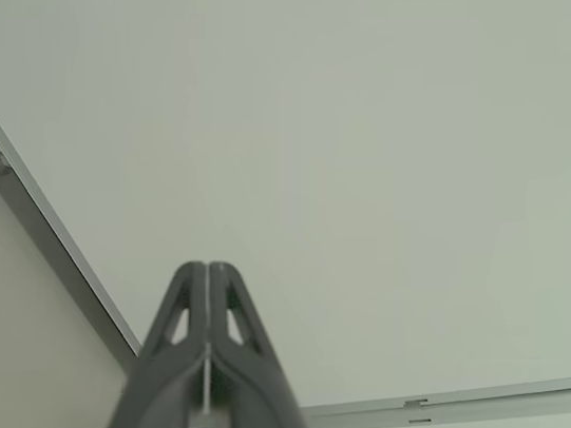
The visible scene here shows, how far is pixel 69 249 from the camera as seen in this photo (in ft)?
2.32

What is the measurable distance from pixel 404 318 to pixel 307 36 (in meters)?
0.42

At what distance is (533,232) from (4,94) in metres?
0.65

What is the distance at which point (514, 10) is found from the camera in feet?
1.72

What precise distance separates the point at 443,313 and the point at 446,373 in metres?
0.13

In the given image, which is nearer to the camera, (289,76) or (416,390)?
(289,76)

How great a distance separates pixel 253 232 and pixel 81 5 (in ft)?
1.10

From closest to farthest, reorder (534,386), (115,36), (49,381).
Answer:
(115,36) → (49,381) → (534,386)

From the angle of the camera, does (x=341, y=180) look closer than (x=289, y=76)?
No

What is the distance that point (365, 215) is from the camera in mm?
661

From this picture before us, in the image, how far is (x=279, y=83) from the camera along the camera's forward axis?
0.57 metres

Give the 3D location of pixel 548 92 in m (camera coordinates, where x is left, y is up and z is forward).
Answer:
(-0.257, 0.120, 0.569)

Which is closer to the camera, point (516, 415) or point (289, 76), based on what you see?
point (289, 76)

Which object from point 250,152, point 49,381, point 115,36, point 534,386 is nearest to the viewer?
point 115,36

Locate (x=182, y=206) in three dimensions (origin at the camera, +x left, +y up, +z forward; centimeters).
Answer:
(13.2, 1.1, 66.0)

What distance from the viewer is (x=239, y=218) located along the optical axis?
670 mm

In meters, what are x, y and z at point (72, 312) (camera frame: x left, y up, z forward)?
(0.338, -0.157, 0.779)

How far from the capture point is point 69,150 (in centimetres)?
61.8

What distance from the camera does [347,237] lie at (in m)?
0.68

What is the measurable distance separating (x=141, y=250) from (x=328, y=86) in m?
0.33

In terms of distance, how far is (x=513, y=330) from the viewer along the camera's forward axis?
0.77 m

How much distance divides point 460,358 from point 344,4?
539 mm

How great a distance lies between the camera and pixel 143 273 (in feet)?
2.39
